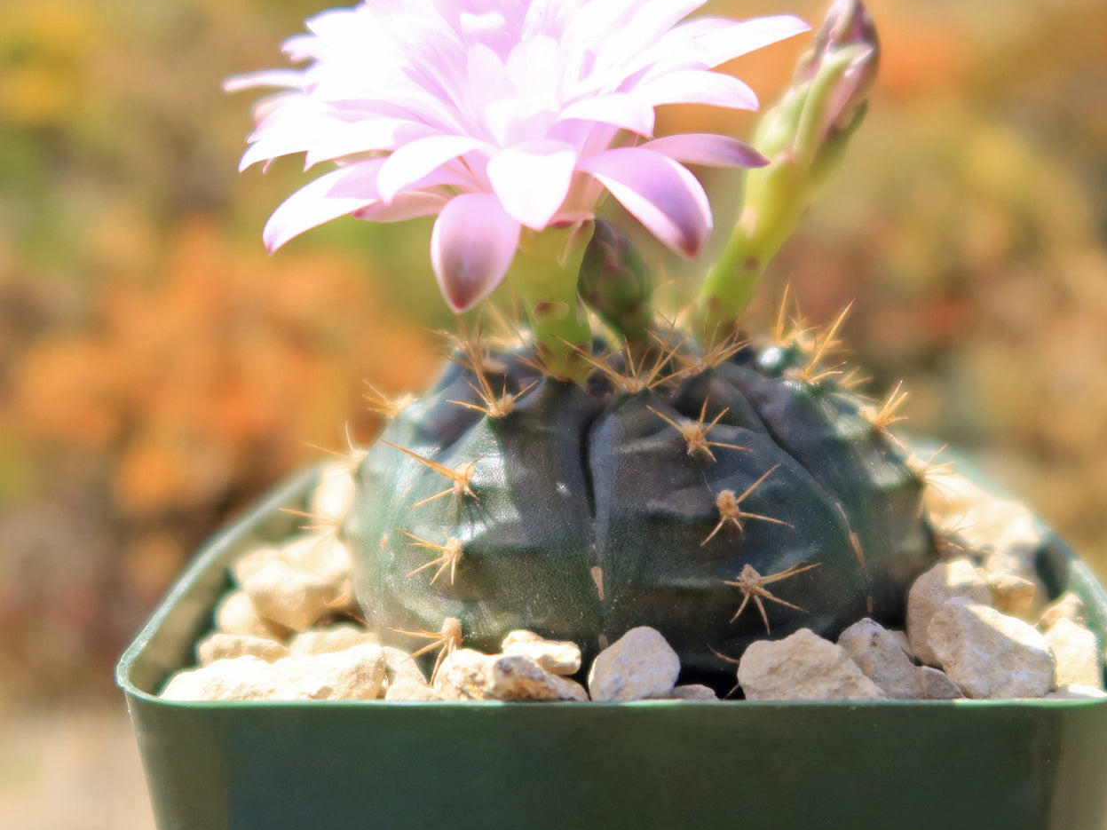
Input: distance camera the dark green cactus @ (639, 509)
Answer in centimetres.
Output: Approx. 15.2 cm.
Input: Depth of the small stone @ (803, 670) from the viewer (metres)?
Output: Approx. 0.149 m.
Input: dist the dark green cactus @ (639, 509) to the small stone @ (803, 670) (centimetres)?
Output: Approx. 1.8 cm.
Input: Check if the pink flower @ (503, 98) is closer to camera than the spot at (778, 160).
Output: Yes.
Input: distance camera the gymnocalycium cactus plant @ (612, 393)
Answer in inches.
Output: Approx. 6.3 in.
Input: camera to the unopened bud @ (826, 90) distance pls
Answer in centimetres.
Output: Approx. 16.6 cm.
